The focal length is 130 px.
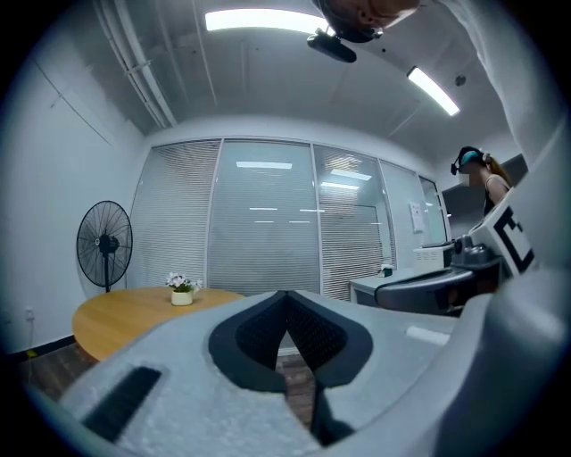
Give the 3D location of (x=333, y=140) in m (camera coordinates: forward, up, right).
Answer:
(1.613, 1.170, 0.654)

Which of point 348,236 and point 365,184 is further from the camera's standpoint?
point 365,184

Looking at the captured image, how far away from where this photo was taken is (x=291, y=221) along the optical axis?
1.310 meters

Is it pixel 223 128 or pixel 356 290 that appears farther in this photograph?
pixel 223 128

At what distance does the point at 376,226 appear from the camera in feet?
4.834

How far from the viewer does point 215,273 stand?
43.59 inches

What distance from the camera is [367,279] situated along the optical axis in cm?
119.3

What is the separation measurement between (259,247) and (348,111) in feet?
8.627

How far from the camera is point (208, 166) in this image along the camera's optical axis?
4.202ft

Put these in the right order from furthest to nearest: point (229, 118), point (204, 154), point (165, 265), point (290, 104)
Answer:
point (290, 104), point (229, 118), point (204, 154), point (165, 265)

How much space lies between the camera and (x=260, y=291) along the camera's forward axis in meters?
1.143

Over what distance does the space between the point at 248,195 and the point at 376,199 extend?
158.8 centimetres

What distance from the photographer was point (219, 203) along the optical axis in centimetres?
123.3

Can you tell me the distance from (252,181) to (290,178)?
1.333 feet

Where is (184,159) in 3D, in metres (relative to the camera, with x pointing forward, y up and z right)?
(1.250, 0.770, -1.175)

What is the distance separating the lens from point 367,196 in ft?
5.018

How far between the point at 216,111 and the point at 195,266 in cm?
205.1

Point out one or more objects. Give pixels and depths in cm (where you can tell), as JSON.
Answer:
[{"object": "small flower pot", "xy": [182, 291], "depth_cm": 61.2}, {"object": "standing fan", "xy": [104, 245]}]
